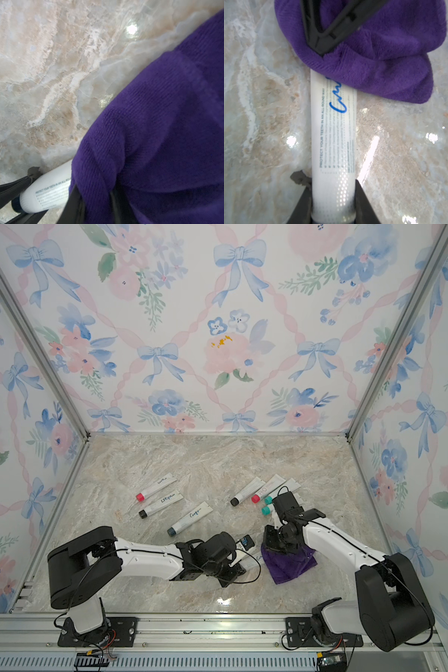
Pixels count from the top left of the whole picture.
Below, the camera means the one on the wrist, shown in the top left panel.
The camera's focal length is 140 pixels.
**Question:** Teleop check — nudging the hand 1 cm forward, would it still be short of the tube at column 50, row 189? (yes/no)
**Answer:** yes

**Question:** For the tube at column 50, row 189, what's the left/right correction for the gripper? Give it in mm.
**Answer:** Looks like 51 mm to the left.

